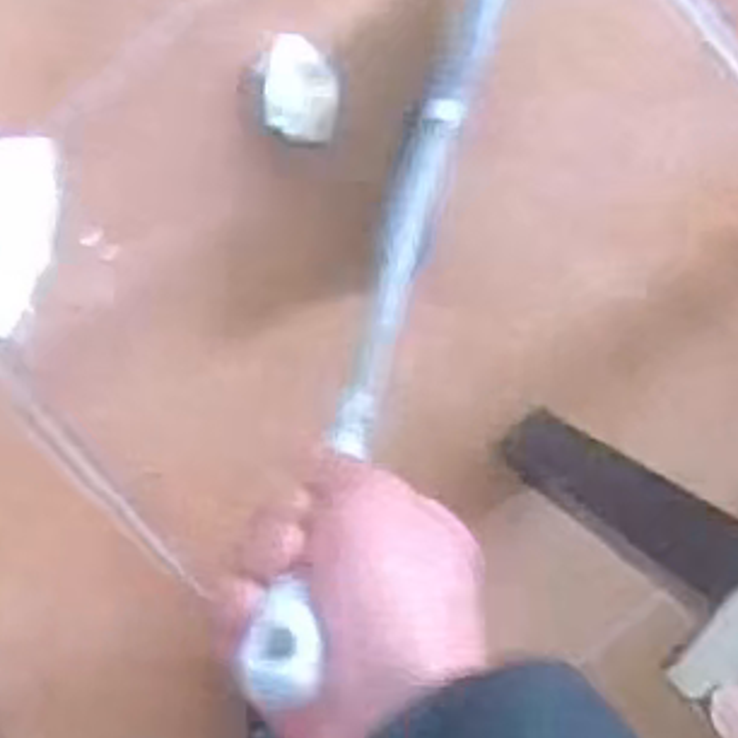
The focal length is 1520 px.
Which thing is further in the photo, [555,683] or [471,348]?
[471,348]

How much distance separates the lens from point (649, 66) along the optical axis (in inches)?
47.96

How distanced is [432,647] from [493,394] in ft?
2.708

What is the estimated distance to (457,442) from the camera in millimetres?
1252

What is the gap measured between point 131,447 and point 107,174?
219 mm

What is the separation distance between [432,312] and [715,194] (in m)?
0.245

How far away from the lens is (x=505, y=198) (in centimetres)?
123.0

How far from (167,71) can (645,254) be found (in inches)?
16.21

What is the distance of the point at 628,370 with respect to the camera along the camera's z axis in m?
1.263

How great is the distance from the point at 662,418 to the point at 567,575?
0.154 metres

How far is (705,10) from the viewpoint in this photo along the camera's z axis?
1.223 meters

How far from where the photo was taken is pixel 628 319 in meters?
1.258

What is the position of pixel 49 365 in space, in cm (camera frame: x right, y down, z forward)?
(-25.4, -0.3, 119.6)

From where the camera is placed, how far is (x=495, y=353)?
1.249 metres

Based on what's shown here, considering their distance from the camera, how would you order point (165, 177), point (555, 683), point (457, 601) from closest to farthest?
point (555, 683), point (457, 601), point (165, 177)

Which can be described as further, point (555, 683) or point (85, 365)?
point (85, 365)

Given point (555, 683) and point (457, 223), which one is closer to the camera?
point (555, 683)

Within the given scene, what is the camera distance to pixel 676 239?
1.250 m

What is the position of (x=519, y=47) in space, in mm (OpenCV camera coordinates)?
(118, -252, 1207)

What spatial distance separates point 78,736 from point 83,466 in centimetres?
23.2

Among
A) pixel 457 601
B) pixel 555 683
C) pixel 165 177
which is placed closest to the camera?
pixel 555 683

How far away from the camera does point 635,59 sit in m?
1.215

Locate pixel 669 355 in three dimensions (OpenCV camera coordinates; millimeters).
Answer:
(246, -11, 1264)
